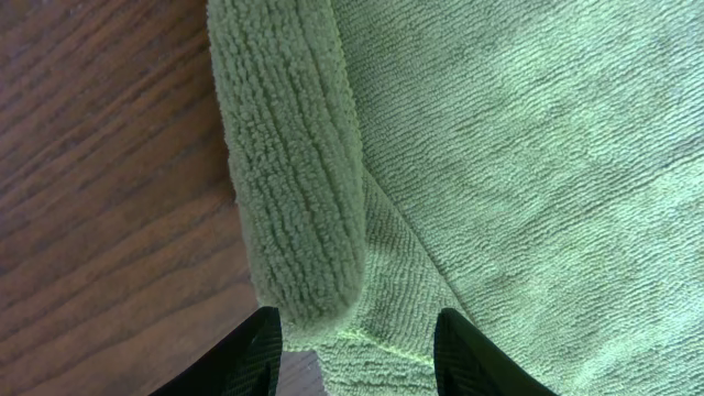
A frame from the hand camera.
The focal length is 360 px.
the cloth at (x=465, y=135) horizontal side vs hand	Right
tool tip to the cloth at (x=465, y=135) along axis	5.5 centimetres
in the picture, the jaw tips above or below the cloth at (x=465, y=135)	Below
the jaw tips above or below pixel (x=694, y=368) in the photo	Above
